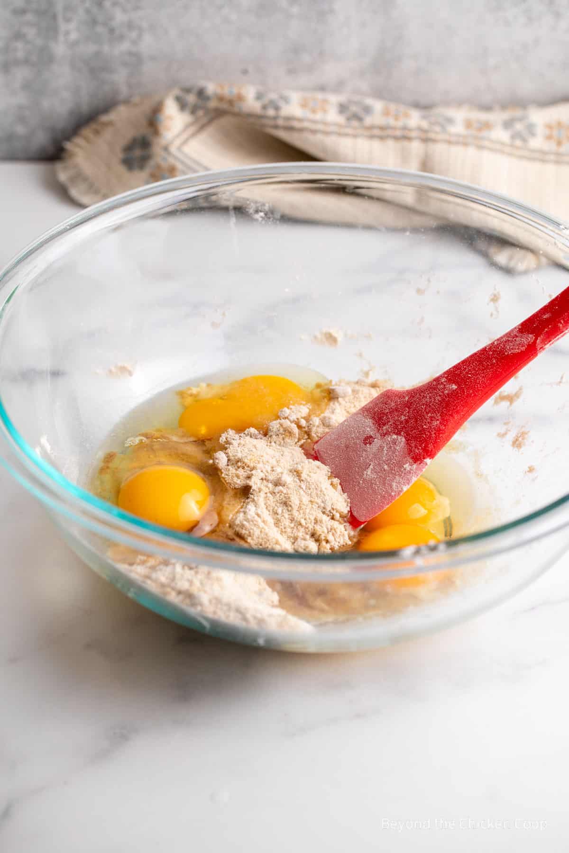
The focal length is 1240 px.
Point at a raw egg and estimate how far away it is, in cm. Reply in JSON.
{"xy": [242, 406], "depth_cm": 50.4}
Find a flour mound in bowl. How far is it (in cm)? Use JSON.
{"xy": [284, 493], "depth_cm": 44.5}
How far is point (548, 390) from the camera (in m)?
0.487
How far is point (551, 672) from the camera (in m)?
0.426
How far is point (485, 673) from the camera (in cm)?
42.3
